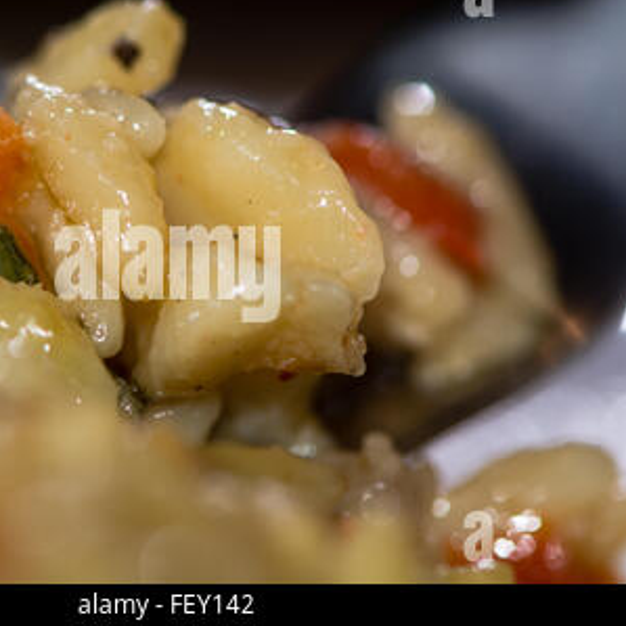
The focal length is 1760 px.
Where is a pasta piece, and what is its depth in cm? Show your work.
Position in the image: (310, 254)
Opposite edges: (258, 118), (260, 369)
Apparent span = sqrt((260 - 258)^2 + (369 - 118)^2) = 251 px
Physical span ≈ 1.8 cm
Distance = focal length * physical span / apparent span = 1760 * 1.8 / 251 = 12.6 cm
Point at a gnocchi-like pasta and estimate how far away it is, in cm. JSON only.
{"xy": [24, 348], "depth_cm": 11.6}
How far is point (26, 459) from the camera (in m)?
0.097
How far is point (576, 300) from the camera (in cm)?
16.5
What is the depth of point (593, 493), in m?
0.136
